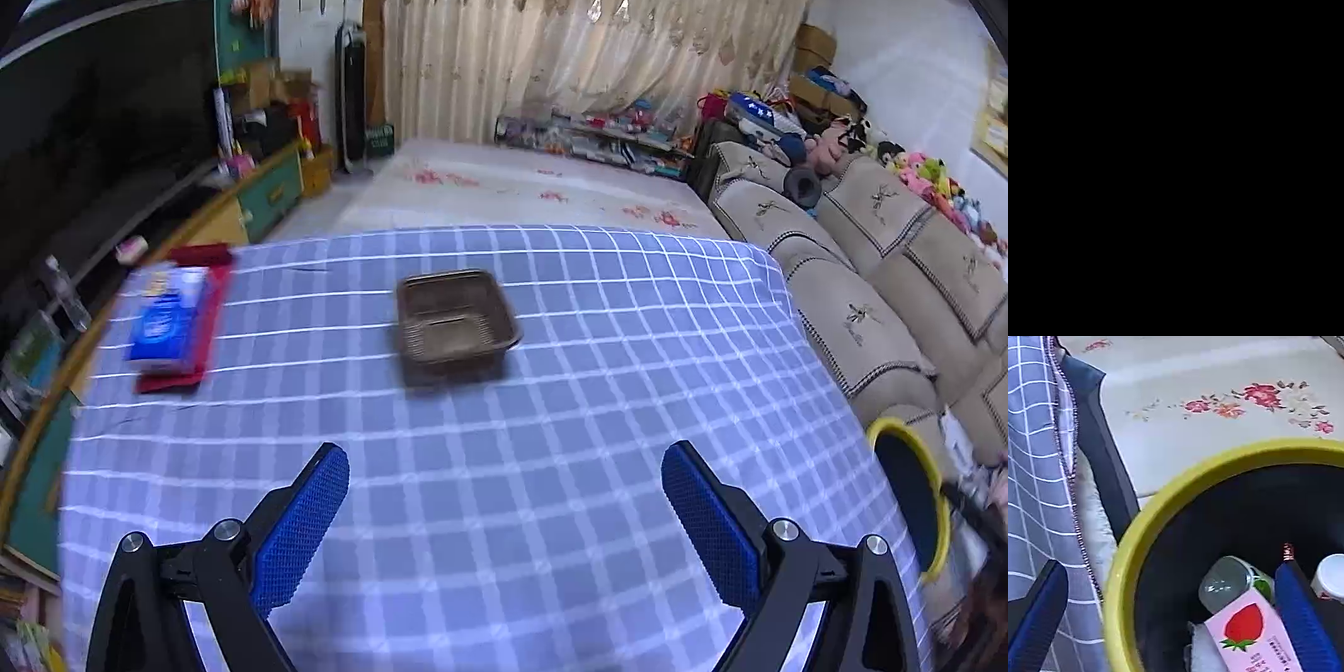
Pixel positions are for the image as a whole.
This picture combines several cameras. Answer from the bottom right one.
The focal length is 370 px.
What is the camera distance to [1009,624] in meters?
0.082

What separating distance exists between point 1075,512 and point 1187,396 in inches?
38.47

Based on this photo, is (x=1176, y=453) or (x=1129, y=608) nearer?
(x=1129, y=608)

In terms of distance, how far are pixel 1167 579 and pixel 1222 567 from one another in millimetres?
62

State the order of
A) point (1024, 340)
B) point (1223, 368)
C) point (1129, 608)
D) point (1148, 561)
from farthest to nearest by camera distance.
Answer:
point (1223, 368), point (1024, 340), point (1148, 561), point (1129, 608)

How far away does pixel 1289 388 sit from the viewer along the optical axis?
1114 millimetres

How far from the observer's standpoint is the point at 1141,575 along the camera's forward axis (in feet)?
0.742

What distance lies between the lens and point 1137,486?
0.925m

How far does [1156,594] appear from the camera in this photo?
0.250m

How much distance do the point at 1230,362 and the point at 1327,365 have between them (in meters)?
0.357

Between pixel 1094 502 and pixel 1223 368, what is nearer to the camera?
pixel 1094 502

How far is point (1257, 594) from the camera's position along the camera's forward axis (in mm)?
267

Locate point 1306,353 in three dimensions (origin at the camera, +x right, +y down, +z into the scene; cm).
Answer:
(48.9, -55.1, 124.5)

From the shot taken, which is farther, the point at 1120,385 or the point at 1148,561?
the point at 1120,385

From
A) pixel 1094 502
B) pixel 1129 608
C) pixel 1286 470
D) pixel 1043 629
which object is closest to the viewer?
pixel 1043 629

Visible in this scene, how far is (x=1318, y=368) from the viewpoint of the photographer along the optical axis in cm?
116.3

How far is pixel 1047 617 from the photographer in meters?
0.097

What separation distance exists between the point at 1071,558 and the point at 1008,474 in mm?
70

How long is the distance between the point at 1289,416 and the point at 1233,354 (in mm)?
448

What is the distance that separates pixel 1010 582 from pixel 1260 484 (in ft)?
0.611

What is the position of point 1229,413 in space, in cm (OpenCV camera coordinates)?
(15.9, -26.7, 107.5)

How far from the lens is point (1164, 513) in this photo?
245 mm

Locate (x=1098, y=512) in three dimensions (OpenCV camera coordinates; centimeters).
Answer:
(-6.3, 0.7, 30.0)
